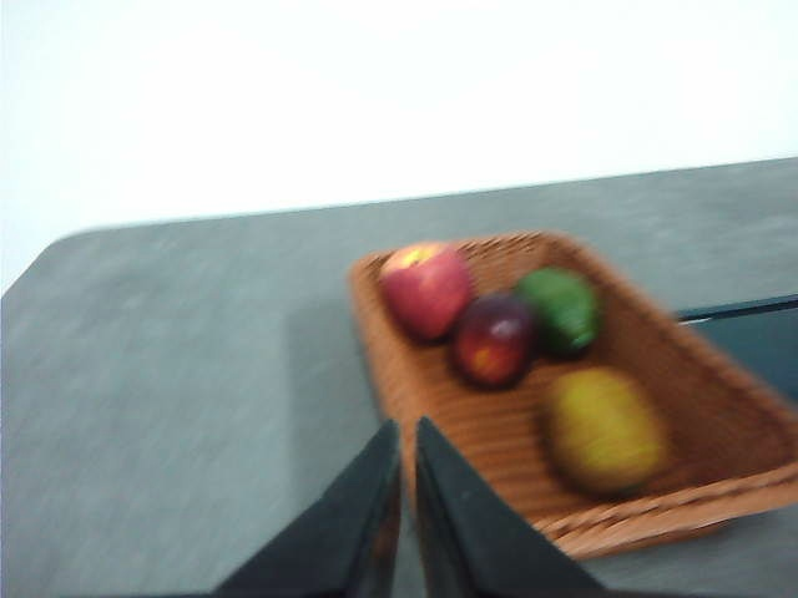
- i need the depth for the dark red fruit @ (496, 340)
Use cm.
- 35.9 cm
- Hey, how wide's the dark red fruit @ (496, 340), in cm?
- 5.2 cm
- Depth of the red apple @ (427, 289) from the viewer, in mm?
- 401 mm
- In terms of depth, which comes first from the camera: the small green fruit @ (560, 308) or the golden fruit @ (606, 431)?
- the golden fruit
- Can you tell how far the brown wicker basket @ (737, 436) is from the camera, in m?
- 0.296 m
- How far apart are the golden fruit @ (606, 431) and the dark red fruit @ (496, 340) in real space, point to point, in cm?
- 9.3 cm
